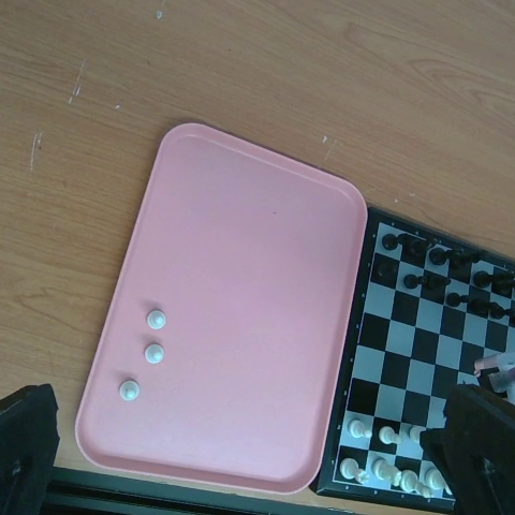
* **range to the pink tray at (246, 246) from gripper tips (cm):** 30.7
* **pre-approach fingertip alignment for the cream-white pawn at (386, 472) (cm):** right 12.7 and down 27.0
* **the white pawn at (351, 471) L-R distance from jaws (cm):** right 9.3
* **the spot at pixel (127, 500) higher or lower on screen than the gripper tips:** lower
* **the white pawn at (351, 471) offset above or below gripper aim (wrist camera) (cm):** down 26.5
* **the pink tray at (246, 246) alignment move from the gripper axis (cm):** left 0.4 and down 8.4
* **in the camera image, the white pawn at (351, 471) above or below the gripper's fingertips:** below
